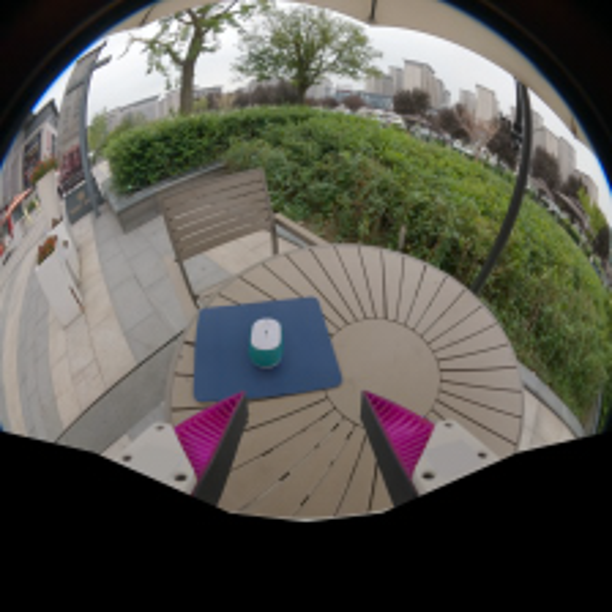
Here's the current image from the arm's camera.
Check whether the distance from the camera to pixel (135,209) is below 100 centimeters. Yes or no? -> no
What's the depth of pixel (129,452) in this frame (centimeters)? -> around 6.4 centimeters
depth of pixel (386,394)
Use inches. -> around 14.9 inches
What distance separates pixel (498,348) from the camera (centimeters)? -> around 44.4 centimeters
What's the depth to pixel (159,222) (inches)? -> around 86.6 inches
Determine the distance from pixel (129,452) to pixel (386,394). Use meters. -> around 0.391 meters
